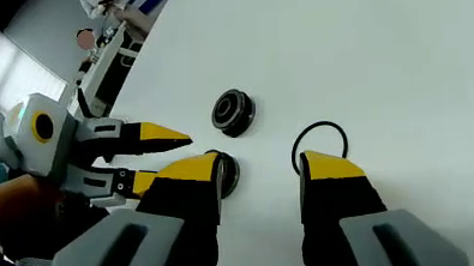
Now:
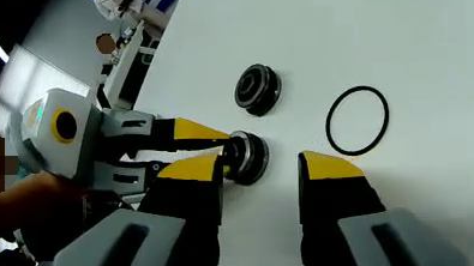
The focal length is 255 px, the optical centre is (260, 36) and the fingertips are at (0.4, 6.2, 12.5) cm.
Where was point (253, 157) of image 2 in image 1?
[225, 175]
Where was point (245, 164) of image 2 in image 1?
[218, 180]
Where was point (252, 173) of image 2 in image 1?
[224, 188]
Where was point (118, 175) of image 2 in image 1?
[88, 179]
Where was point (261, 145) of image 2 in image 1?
[233, 164]
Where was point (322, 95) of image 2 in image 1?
[292, 123]
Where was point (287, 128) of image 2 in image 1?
[259, 150]
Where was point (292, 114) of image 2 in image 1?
[264, 137]
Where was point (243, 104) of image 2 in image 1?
[219, 126]
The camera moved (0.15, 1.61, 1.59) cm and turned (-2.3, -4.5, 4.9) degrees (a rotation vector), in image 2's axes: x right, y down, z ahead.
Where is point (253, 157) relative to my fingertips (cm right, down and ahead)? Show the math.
In image 1: (225, 175)
Lens distortion: too large to triangulate
Depth by eye ≈ 17.0 cm
Right of the camera ≈ -0.5 cm
Down from the camera ≈ 8.8 cm
From the fingertips = (right, down, depth) - fingertips = (-0.5, 8.8, 17.0) - (0.4, 6.2, 12.5) = (-0.9, 2.6, 4.5) cm
Would the fingertips close on that exact spot? no
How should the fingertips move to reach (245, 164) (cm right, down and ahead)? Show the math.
In image 1: (218, 180)
Lens distortion: too large to triangulate
Depth by eye ≈ 16.7 cm
Right of the camera ≈ -1.1 cm
Down from the camera ≈ 9.3 cm
From the fingertips = (right, down, depth) - fingertips = (-1.1, 9.3, 16.7) - (0.4, 6.2, 12.5) = (-1.5, 3.1, 4.2) cm
Would the fingertips close on that exact spot? no
